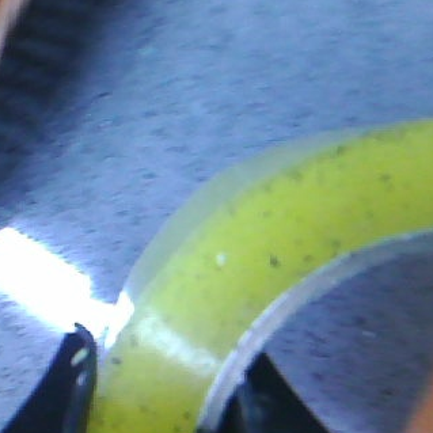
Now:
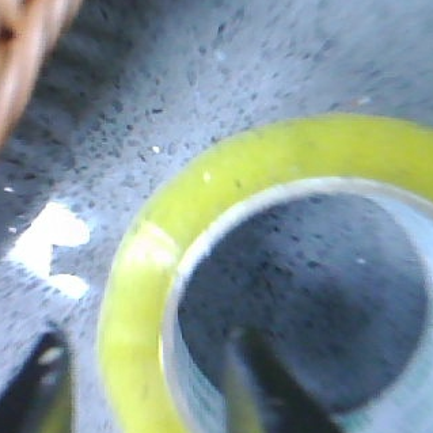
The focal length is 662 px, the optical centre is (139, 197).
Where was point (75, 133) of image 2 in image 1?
[44, 115]
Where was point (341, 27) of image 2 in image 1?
[236, 25]
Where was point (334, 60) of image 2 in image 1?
[233, 50]
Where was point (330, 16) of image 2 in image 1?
[227, 18]
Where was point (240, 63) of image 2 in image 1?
[163, 56]
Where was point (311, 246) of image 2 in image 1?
hidden
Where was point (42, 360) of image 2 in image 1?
on the gripper
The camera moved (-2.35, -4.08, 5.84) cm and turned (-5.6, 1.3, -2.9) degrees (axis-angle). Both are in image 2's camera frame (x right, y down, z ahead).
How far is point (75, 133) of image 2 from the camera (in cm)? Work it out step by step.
Match in image 1: (44, 115)
Lens distortion: small
Without the rotation = (44, 115) rotated by (5.6, -1.3, 2.9) degrees = (33, 43)
Disparity in y = 43 - 133 = -90 px
Pixels from centre = 43 - 197 = -154 px
Depth = (focal length · move down - pixels from centre · move ahead) / disparity = (662 · (-4.08) - (-154) · 5.84) / (-90) = (-2700.96 - (-899.36)) / (-90) = -1801.6 / (-90) = 20.0 cm
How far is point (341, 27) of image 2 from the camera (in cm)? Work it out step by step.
Match in image 1: (236, 25)
Lens distortion: small
Without the rotation = (236, 25) rotated by (5.6, -1.3, 2.9) degrees = (234, -40)
Disparity in x = 234 - 341 = -107 px
Pixels from centre = 234 - 139 = 95 px
Depth = (focal length · move right - pixels from centre · move ahead) / disparity = (662 · (-2.35) - 95 · 5.84) / (-107) = (-1555.7 - 554.8) / (-107) = -2110.5 / (-107) = 19.7 cm
